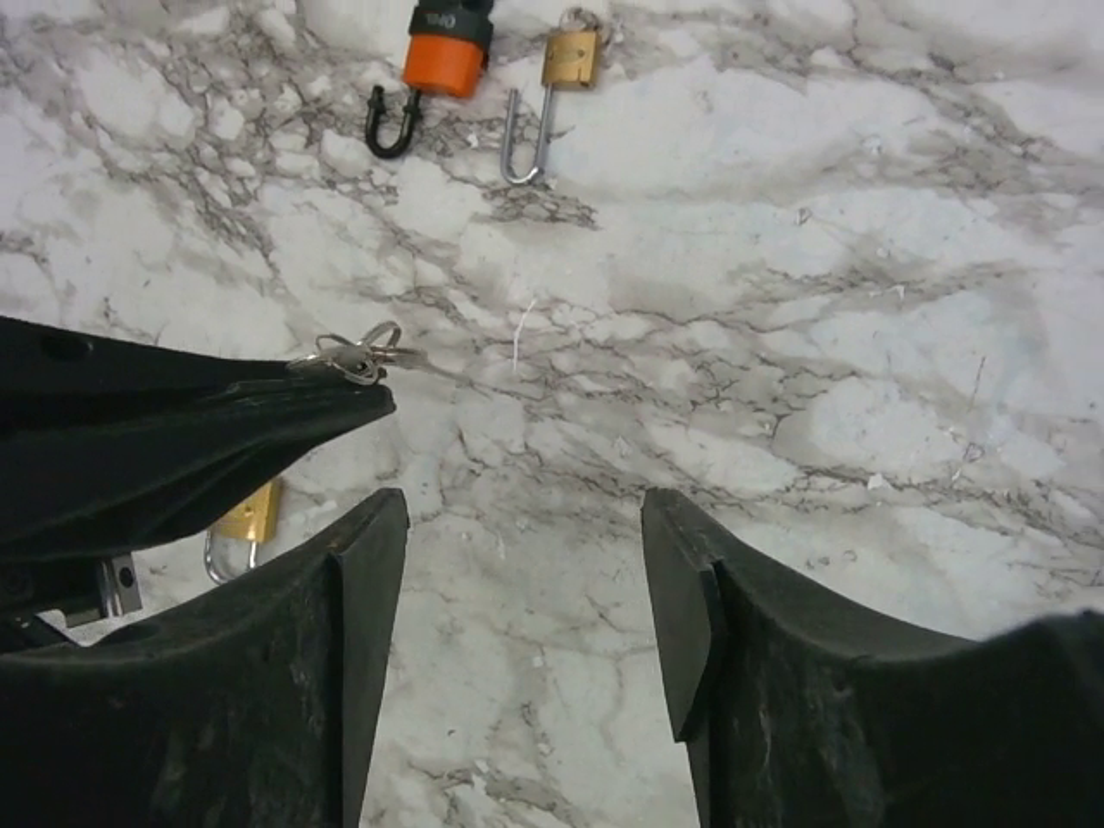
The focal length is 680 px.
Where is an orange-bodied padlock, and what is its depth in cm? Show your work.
Position in the image: (451, 30)
Endpoints: (406, 63), (470, 97)
Apparent size = sqrt((470 - 406)**2 + (97 - 63)**2) = 72 px
Physical size ~ 4.1 cm
Depth = focal length * physical size / apparent size = 680 * 4.1 / 72 = 38.7 cm
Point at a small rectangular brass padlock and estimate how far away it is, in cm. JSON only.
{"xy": [573, 52], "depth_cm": 35.4}
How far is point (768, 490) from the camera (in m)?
0.33
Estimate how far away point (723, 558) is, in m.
0.10
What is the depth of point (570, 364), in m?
0.36
